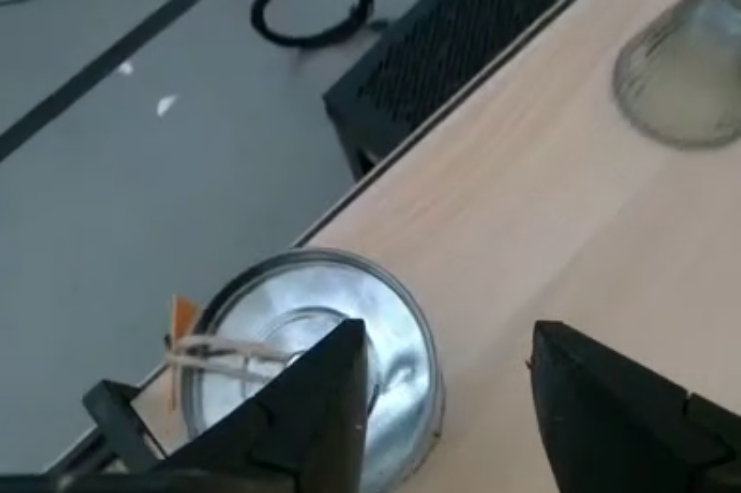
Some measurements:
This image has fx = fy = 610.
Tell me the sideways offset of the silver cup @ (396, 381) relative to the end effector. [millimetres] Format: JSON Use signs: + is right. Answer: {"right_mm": -8}
